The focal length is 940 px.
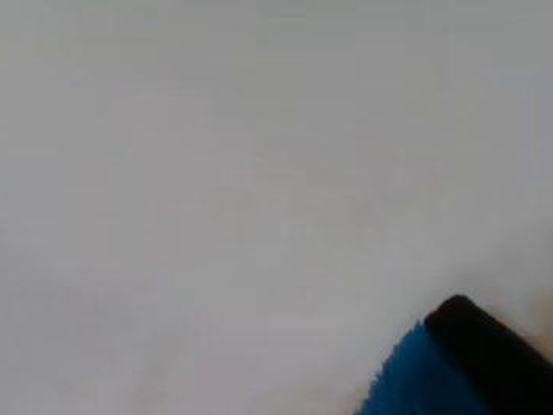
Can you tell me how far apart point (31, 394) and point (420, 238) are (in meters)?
0.096

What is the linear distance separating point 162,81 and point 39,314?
0.207ft

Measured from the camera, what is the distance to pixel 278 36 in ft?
0.736

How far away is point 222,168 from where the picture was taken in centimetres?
21.8

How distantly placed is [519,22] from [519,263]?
0.175ft

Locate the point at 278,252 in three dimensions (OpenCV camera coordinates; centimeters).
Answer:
(0.1, 1.0, 20.7)

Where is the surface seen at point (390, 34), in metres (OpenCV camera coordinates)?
(0.026, -0.039, 0.215)

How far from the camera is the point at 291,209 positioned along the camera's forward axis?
0.687 ft

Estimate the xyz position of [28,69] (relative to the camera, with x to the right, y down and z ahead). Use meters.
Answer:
(-0.063, -0.035, 0.244)

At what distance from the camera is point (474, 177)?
198 mm

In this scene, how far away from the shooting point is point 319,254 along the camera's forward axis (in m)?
0.204

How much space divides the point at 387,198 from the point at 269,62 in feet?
0.148

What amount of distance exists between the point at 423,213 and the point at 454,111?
0.024 m

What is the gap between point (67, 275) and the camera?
222 millimetres

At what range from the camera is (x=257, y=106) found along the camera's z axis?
22.0 cm

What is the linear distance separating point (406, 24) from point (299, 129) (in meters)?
0.033

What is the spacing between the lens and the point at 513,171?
0.644 feet

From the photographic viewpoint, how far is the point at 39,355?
8.58 inches
